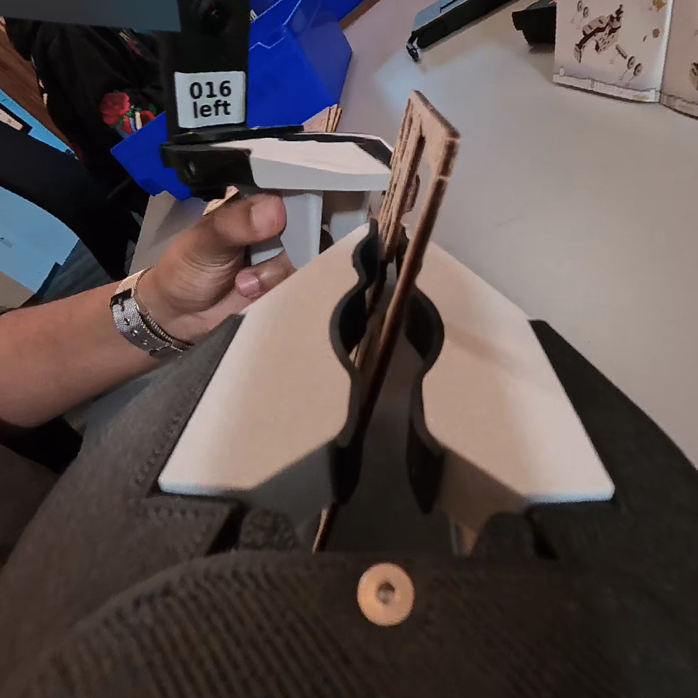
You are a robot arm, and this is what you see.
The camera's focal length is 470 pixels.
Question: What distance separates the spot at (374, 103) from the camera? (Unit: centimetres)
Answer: 45.2 cm

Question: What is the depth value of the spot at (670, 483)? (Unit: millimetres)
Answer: 65 mm

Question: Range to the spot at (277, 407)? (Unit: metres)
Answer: 0.080 m

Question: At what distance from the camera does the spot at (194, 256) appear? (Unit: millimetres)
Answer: 252 mm

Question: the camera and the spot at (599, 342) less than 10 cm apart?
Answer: no

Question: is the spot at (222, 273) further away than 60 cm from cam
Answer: no

